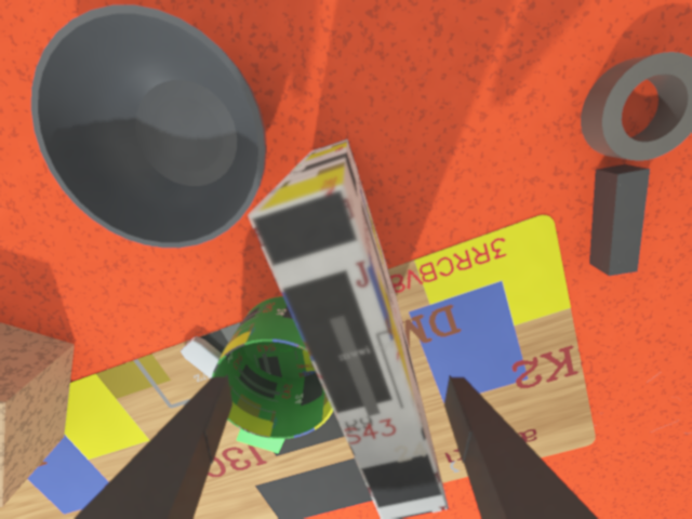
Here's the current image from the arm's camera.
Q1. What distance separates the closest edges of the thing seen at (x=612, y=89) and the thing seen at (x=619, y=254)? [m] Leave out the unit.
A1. 0.005

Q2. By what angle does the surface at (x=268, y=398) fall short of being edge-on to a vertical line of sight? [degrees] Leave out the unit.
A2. 3

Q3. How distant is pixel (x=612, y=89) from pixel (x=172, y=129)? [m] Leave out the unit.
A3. 0.232

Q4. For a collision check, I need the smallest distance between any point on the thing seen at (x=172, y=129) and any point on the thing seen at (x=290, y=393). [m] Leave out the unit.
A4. 0.057

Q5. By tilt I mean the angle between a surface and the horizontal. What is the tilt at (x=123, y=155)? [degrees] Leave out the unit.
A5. 46

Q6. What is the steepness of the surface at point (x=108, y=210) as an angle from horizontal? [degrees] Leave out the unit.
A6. 79

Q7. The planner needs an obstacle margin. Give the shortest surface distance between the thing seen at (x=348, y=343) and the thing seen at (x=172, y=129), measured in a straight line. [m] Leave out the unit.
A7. 0.018

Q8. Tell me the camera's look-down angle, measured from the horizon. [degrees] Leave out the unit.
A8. 68

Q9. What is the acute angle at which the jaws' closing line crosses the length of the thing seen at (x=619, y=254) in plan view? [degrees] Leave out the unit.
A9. 78

